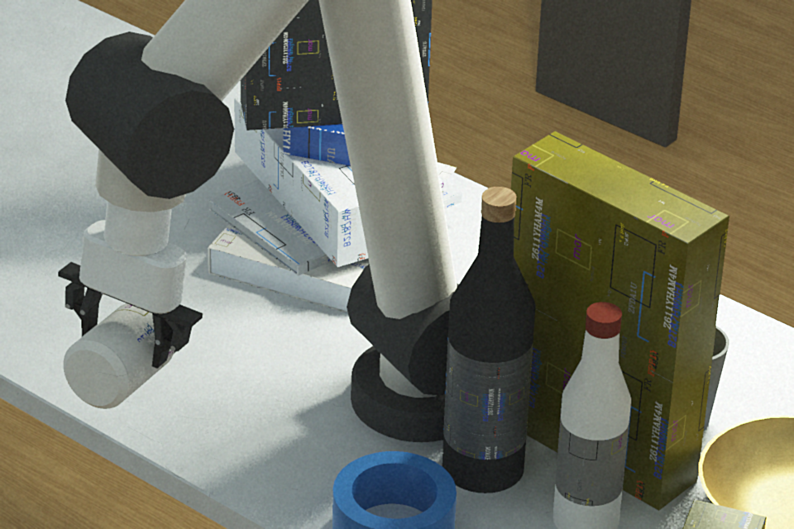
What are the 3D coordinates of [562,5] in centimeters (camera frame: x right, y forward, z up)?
(27.4, 434.7, 43.0)

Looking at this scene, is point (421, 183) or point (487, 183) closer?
point (421, 183)

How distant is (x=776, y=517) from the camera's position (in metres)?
2.368

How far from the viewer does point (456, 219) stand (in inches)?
108.38

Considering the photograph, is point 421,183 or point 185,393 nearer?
point 421,183

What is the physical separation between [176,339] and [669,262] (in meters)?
0.424

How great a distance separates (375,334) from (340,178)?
24.2cm

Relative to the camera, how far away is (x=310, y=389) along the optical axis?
2510 millimetres

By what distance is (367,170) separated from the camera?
2283 millimetres

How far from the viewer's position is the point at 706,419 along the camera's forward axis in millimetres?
2465

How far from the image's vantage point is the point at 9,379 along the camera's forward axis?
2.511 metres

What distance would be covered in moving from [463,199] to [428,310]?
419 millimetres

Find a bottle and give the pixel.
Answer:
[489,359]

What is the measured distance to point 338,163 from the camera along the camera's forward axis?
103.40 inches

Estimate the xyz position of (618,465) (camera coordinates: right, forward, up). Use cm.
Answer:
(19.5, 230.5, -17.7)

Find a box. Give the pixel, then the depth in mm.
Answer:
(635, 268), 2262 mm

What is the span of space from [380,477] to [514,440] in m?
0.125

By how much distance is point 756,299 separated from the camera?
400.1 cm

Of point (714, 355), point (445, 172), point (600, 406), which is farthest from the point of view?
point (445, 172)
